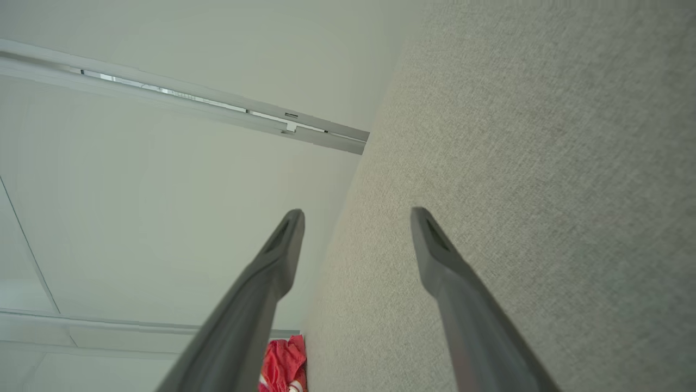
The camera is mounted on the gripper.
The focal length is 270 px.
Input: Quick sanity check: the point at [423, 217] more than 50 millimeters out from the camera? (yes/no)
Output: Yes
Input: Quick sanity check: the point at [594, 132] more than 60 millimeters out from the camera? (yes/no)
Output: Yes
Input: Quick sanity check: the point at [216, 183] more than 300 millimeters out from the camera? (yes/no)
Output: Yes
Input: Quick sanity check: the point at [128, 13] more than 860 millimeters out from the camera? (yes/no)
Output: No
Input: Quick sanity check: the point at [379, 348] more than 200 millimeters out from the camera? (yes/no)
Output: Yes
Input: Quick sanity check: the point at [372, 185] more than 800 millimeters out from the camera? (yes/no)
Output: No
